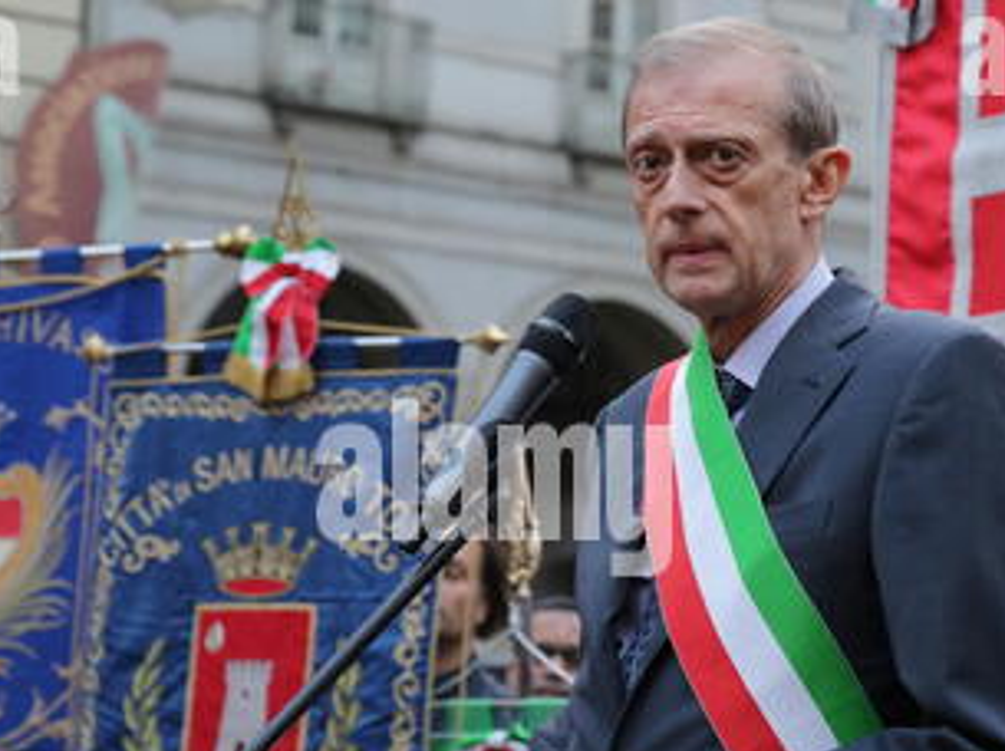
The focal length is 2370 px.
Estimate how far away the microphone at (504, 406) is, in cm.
284.2
